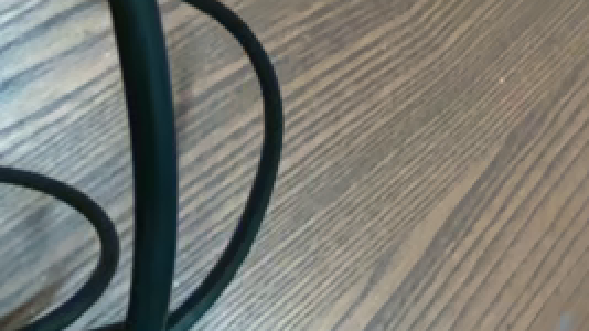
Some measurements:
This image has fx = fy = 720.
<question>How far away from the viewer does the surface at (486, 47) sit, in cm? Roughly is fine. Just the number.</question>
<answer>29</answer>
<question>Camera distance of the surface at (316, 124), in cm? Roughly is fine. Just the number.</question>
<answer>25</answer>
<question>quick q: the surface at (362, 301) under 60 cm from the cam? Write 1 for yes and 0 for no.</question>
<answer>1</answer>
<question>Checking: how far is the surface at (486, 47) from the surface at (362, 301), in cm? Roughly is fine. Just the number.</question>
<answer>11</answer>
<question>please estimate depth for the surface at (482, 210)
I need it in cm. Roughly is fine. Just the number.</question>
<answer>29</answer>
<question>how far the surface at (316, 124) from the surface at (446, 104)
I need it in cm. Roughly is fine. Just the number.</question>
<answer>6</answer>
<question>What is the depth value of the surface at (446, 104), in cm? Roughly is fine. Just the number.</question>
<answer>28</answer>
